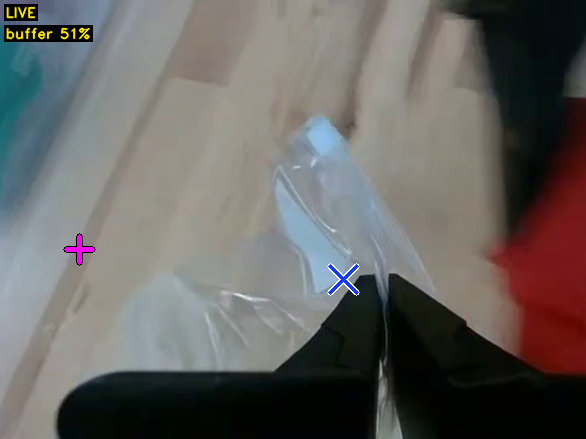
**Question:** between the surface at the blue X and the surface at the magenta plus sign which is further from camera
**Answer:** the surface at the magenta plus sign

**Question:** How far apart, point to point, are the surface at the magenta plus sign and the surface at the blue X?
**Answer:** 163 mm

